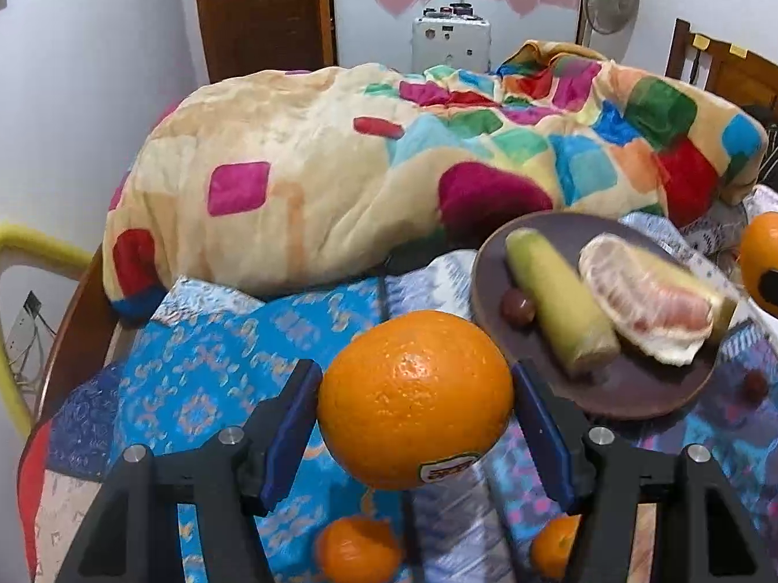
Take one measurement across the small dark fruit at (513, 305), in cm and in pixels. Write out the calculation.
Actual size ≈ 2.5 cm
Edge pixels: (503, 295), (531, 323)
Size in the image = √((531 - 503)² + (323 - 295)²) = 40 px
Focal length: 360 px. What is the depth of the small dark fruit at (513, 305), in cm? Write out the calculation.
Distance from the camera = focal length × actual size / size in the image = 360 × 2.5 / 40 = 22.5 cm
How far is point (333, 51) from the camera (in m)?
1.576
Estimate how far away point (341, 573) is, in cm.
10.2
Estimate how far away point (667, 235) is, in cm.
40.1
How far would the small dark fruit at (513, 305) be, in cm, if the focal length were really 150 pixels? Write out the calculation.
Distance from the camera = focal length × actual size / size in the image = 150 × 2.5 / 40 = 9.4 cm
